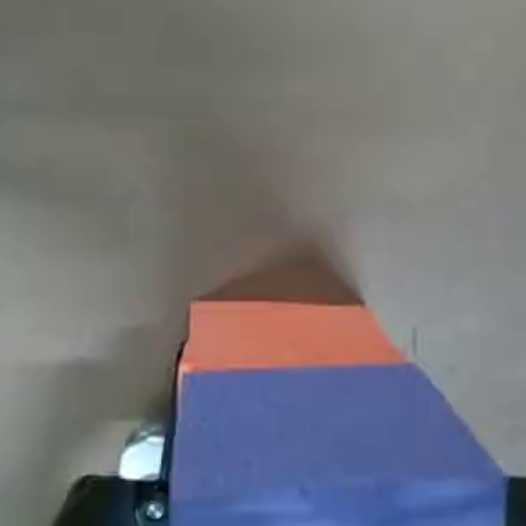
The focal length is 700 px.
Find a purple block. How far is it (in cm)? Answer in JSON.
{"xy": [340, 503], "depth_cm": 12.1}
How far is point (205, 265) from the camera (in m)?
0.232
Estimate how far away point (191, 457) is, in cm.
12.9
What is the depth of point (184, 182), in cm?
22.5
